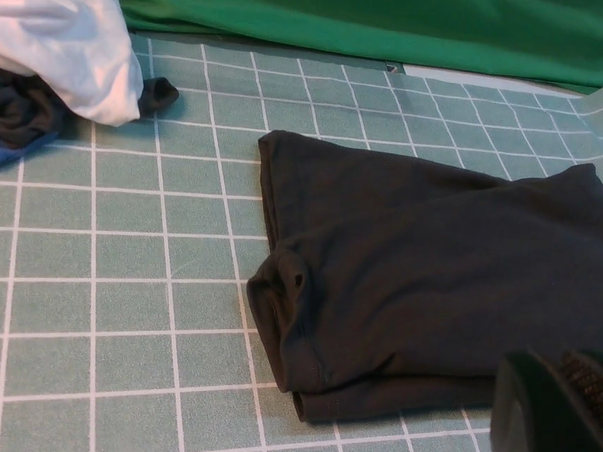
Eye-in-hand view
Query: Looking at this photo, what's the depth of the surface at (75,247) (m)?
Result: 0.428 meters
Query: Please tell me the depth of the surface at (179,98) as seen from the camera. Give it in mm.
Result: 548 millimeters
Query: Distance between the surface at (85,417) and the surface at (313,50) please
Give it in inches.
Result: 16.9 inches
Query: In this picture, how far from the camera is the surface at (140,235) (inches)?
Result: 17.7 inches
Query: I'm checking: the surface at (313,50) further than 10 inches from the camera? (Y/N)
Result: Y
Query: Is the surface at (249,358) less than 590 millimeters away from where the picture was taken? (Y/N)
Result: Y
